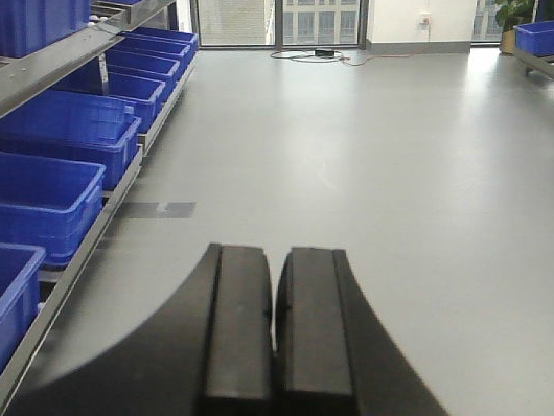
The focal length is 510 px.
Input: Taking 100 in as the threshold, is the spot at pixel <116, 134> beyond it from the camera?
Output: No.
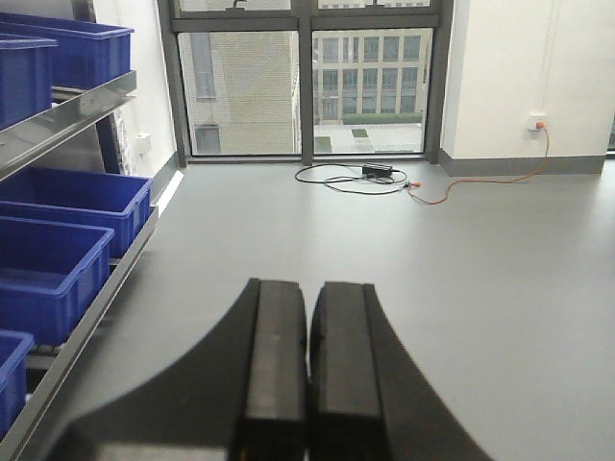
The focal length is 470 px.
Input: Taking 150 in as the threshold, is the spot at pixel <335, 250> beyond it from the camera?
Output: No.
